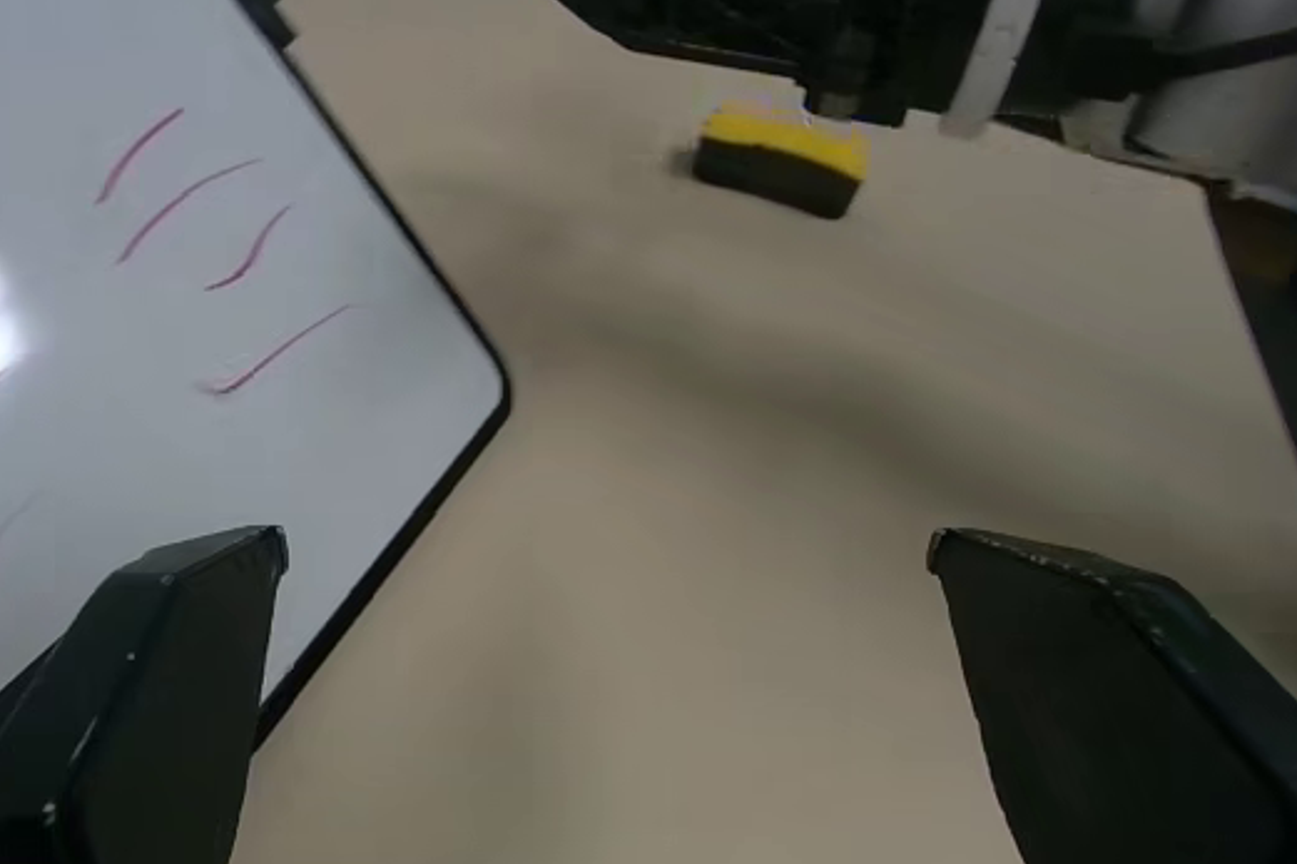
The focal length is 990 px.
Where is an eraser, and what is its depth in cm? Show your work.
Pixel: (782, 155)
Edges: (698, 141), (863, 182)
Span in the image = sqrt((863 - 698)**2 + (182 - 141)**2) = 170 px
Physical span ~ 7.3 cm
Depth = focal length * physical span / span in the image = 990 * 7.3 / 170 = 42.5 cm
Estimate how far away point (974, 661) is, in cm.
9.6
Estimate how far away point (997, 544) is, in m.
0.093
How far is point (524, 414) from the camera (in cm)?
30.4
